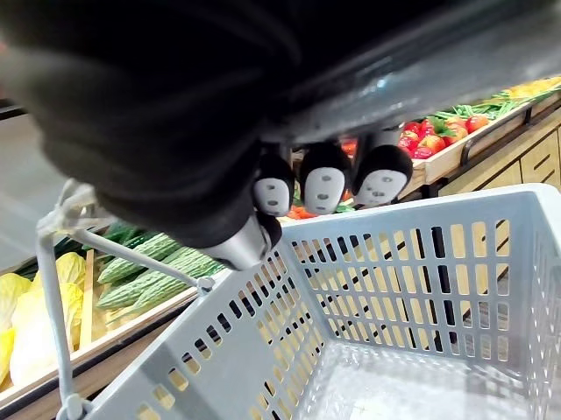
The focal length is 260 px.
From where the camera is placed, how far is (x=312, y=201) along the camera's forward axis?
0.101 metres

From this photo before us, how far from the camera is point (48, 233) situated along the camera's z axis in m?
0.143

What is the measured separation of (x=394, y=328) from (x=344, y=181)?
0.304 m

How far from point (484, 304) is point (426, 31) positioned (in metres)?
0.283

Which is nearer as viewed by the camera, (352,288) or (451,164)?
(352,288)

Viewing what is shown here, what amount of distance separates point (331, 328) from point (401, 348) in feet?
0.280

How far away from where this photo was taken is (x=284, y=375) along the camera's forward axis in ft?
0.978

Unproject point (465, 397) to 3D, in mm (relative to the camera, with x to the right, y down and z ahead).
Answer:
(191, 177, 262)

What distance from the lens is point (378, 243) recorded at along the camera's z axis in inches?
10.73

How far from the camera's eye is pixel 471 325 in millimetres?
257

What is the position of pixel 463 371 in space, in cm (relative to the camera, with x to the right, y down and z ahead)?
(19.3, 15.4, 27.0)

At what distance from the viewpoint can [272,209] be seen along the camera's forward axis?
94 millimetres

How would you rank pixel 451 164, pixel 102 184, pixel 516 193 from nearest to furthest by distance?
1. pixel 102 184
2. pixel 516 193
3. pixel 451 164

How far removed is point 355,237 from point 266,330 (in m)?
0.140

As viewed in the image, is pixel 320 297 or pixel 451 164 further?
pixel 451 164

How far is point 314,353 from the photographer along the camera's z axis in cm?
34.1

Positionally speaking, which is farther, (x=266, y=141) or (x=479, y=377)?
(x=479, y=377)

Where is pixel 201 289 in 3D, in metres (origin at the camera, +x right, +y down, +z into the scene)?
(-0.065, 0.060, 0.233)

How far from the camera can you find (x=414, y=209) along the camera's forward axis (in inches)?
9.21

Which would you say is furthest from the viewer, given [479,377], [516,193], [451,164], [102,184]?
[451,164]

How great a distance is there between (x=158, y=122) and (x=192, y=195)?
0.019 m

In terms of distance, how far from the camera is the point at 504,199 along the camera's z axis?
0.626 feet

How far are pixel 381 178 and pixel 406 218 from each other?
0.543 feet
